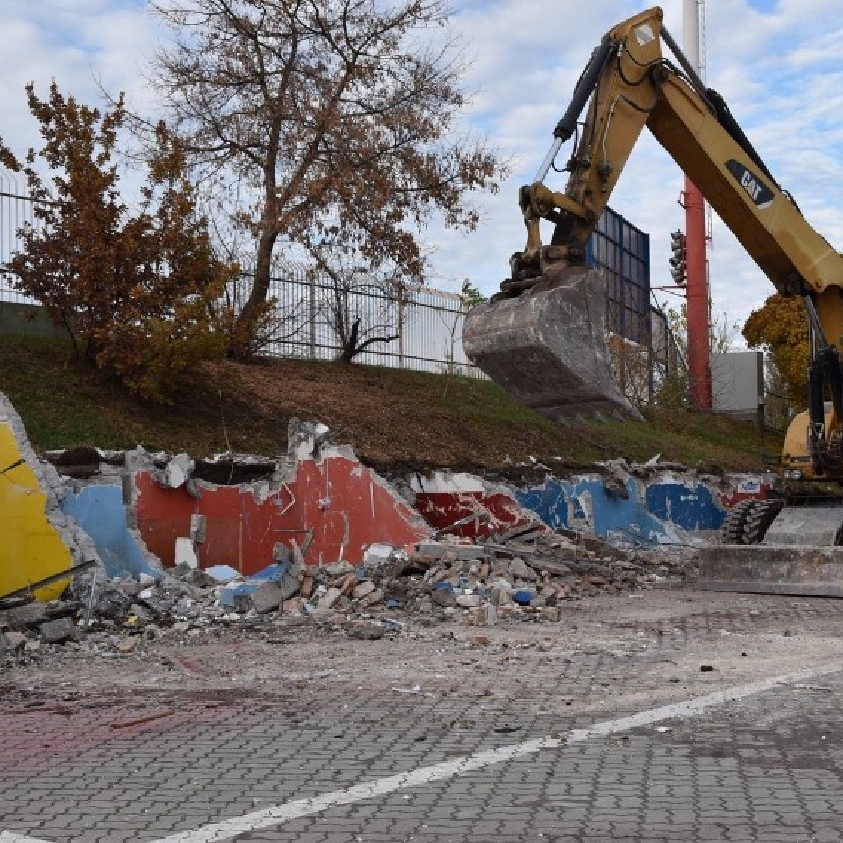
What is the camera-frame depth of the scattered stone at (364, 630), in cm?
1072.7
